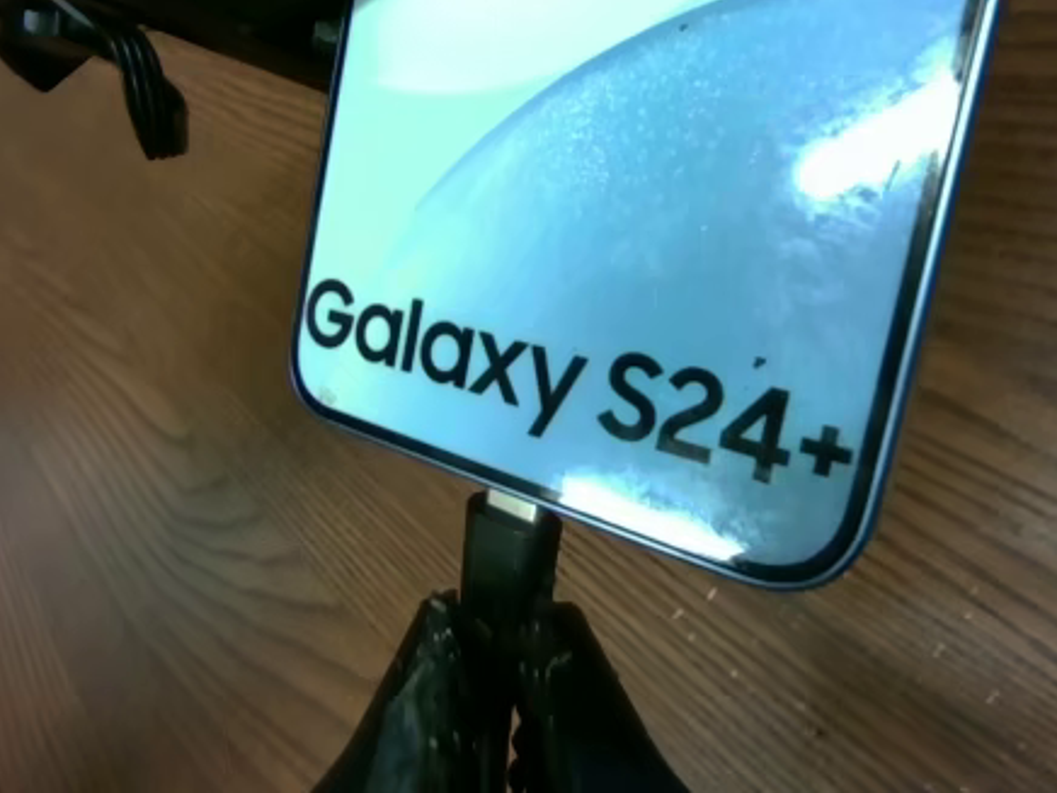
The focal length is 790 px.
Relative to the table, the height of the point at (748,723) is 0.000 m.
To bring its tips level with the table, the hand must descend 0.123 m.
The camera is 0.207 m above the table.
